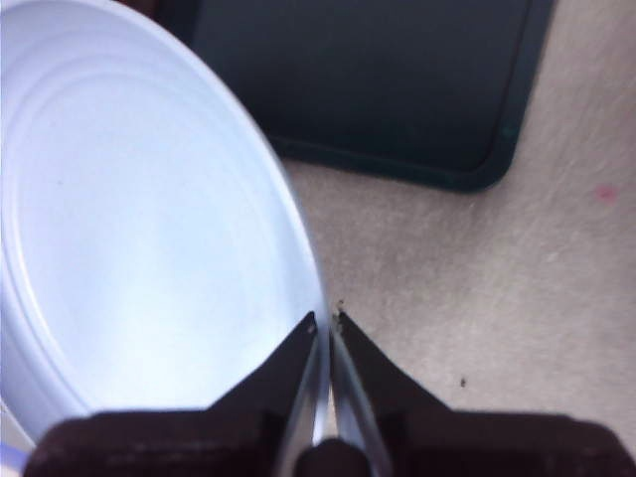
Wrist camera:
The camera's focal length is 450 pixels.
Q1. In this photo, does pixel (418,193) lie less than 20 cm from the point the shot was taken from?
A1. No

Q2. What depth does the camera see the dark tray seen at (368,79) at?
A2. 28.9 cm

Q3. Is the camera more than 7.5 cm away from the blue plate seen at (139,218)?
A3. Yes

Q4. What is the direct line distance between pixel (510,432) and pixel (420,256)?
A4. 22.5 cm

Q5. In this picture, how far from the camera is pixel (510,81)?
A5. 26.4 cm

Q6. I need to know: is pixel (510,432) nearer the camera than pixel (420,256) is?
A6. Yes

Q7. From where this photo was taken, how far away is pixel (514,122)?
A7. 26.2 cm

Q8. What is the direct line distance between the dark tray seen at (368,79) and the blue plate seen at (139,218)?
A8. 17.9 cm

